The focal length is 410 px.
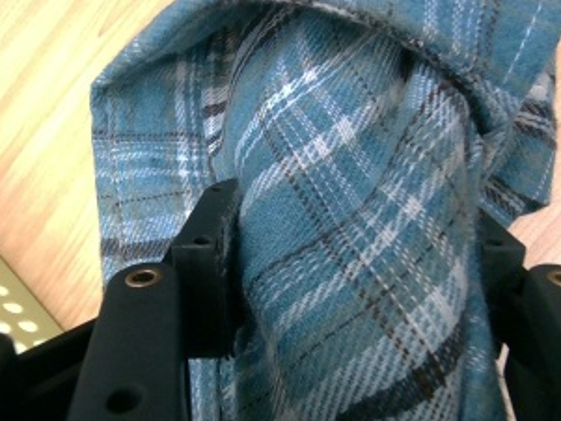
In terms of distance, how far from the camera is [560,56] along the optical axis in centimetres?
18.0

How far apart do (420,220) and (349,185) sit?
0.015m

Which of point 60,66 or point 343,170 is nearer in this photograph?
point 343,170

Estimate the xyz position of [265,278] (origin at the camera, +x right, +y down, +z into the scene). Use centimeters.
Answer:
(-0.3, 1.3, 8.0)

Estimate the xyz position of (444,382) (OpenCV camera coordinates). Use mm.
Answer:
(27, 28, 66)

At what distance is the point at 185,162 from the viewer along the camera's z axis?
0.458ft

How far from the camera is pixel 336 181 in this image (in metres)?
0.080

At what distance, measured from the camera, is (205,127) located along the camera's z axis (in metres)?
0.138

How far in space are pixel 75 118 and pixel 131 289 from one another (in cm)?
22.9

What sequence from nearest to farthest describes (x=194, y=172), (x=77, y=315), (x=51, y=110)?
1. (x=194, y=172)
2. (x=77, y=315)
3. (x=51, y=110)

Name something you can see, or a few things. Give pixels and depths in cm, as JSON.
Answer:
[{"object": "plaid cloth", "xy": [349, 172], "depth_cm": 8.0}]

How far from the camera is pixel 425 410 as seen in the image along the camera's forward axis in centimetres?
6.5

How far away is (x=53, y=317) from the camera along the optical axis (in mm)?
237

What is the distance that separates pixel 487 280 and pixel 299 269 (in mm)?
37

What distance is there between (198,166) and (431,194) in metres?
0.086

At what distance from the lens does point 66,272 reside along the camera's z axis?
0.241 m

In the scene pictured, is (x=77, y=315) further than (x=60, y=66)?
No

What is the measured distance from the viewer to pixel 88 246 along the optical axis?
239 millimetres
